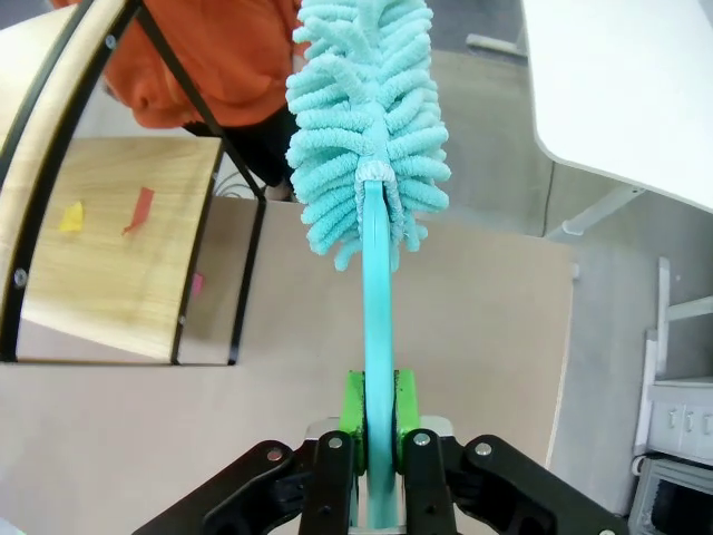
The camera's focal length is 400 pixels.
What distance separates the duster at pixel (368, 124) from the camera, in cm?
It's about 13.4cm away.
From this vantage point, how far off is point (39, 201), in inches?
Depth: 5.6in.
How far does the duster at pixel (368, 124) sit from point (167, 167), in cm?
approx 26.6cm
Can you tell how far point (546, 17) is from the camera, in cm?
Estimated at 55.9cm.
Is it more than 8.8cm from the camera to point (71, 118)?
yes
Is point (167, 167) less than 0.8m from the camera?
yes
